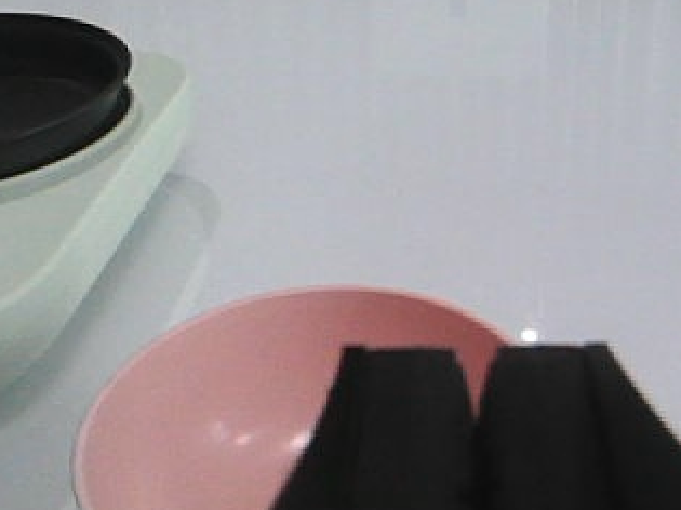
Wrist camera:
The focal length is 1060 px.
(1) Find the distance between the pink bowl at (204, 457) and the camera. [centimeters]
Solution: 35.8 centimeters
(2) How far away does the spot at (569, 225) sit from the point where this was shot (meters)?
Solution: 0.526 meters
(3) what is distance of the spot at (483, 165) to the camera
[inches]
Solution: 23.0 inches
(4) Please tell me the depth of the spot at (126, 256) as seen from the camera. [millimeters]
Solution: 515 millimeters
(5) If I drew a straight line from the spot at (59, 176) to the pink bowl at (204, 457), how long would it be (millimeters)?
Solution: 155 millimeters
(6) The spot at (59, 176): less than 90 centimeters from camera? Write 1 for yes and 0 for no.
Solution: 1
